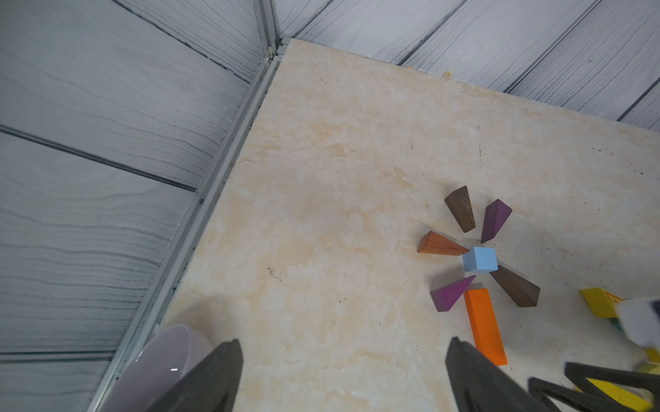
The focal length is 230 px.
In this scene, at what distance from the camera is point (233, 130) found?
41.7 centimetres

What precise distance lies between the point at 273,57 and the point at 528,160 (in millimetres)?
518

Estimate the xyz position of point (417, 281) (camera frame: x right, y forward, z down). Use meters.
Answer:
(0.112, 0.329, 0.084)

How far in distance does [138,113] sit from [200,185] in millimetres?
131

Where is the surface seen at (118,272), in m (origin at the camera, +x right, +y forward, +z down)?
(-0.279, 0.293, 0.063)

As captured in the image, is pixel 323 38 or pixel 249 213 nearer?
pixel 249 213

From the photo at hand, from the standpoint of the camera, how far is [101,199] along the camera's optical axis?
0.858 ft

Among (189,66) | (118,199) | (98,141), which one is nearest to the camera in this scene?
(98,141)

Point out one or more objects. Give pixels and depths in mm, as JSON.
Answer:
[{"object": "pale bowl", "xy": [160, 360], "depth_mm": 259}]

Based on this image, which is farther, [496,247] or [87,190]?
[496,247]

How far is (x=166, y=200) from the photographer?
343mm

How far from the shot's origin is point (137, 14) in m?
0.259

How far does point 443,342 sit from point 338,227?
20.1 centimetres

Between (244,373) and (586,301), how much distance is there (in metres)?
0.478

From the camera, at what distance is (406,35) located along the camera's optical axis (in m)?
0.427

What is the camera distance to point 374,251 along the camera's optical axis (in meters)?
0.338

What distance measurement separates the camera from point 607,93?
44.1cm

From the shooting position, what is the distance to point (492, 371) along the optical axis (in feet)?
0.245
